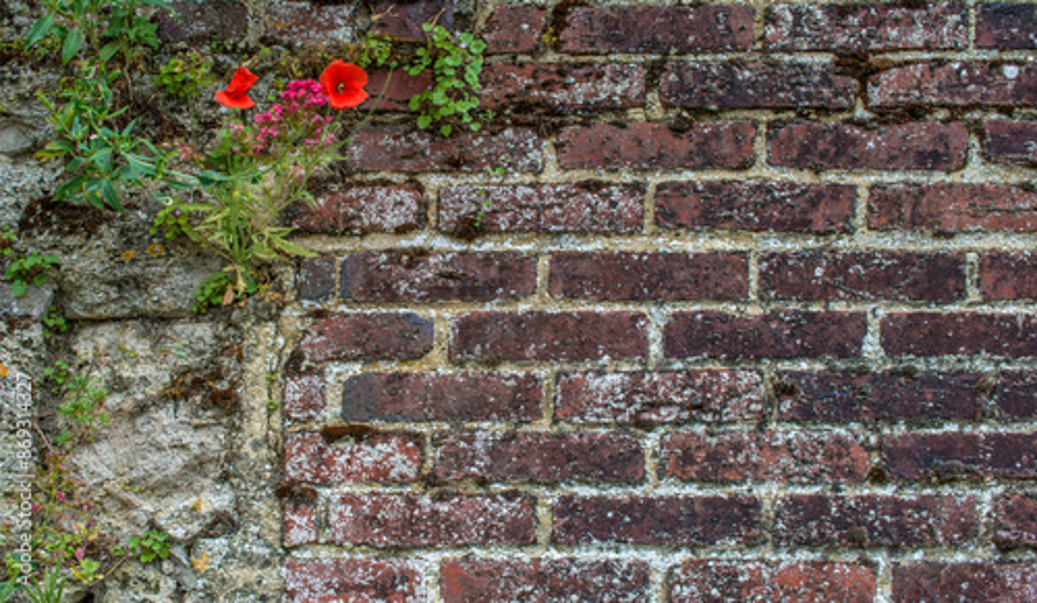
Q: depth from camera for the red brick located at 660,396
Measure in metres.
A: 0.947 m
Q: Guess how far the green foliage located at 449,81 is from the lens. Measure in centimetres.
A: 93.6 cm
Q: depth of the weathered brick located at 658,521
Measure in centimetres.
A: 94.3 cm
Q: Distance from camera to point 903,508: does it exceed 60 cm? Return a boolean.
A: true
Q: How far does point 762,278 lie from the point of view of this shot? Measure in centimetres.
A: 95.0 cm
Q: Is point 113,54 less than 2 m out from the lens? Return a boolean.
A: true
